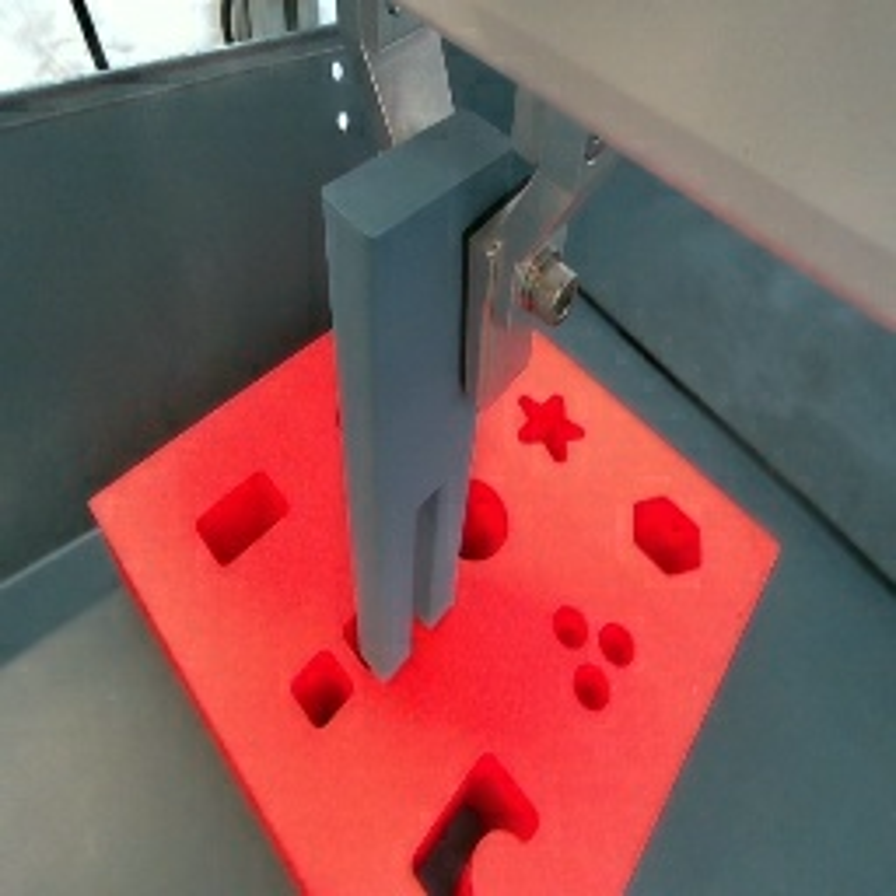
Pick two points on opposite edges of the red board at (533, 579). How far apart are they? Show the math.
Physical size ≈ 24.0 cm
Opposite edges: (224, 755), (706, 482)
Apparent size = √((706 − 224)² + (755 − 482)²) = 554 px
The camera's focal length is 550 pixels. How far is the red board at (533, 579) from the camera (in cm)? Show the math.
Depth = focal length × physical size / apparent size = 550 × 24.0 / 554 = 23.8 cm
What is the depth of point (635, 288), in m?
0.412
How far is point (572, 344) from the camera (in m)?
0.404
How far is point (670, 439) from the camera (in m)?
0.367
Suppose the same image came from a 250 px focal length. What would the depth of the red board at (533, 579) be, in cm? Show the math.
Depth = focal length × physical size / apparent size = 250 × 24.0 / 554 = 10.8 cm
